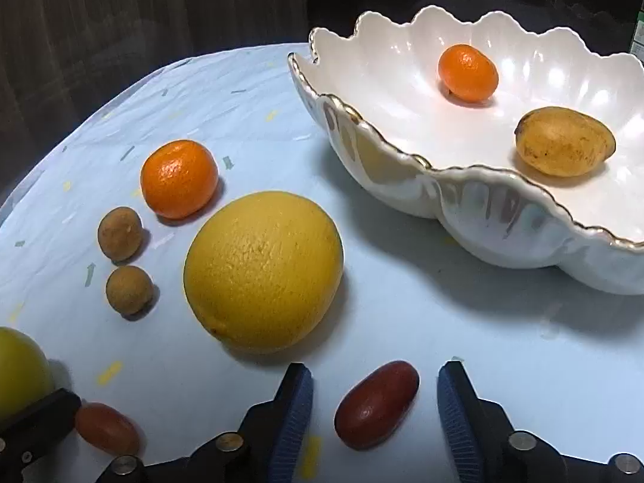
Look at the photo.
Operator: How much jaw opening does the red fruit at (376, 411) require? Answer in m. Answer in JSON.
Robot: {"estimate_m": 0.019}
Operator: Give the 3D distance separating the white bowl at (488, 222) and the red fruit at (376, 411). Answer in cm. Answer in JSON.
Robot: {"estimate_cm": 6.6}
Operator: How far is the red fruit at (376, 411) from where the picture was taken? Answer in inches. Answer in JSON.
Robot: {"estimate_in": 4.2}
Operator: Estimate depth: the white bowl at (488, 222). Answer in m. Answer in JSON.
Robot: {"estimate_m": 0.103}
